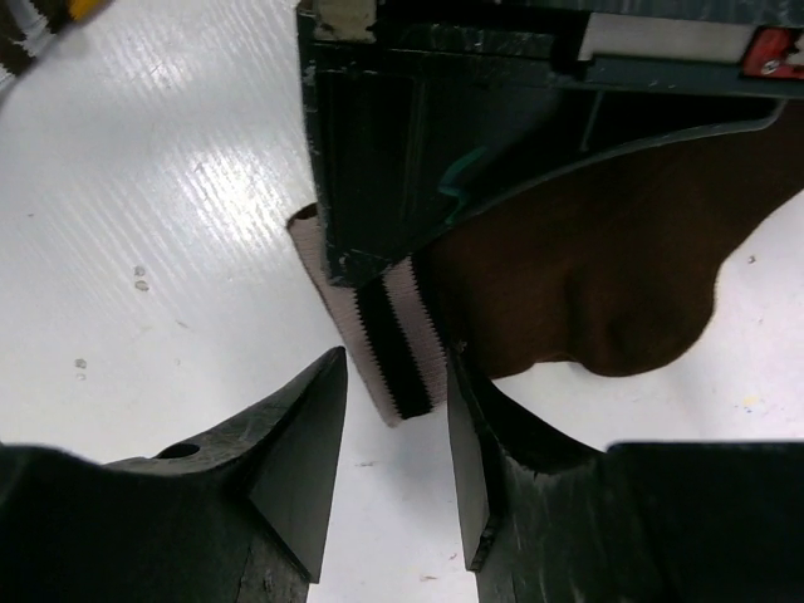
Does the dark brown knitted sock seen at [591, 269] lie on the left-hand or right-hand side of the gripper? Right.
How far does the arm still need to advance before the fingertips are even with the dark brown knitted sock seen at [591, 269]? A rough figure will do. Approx. 4 cm.
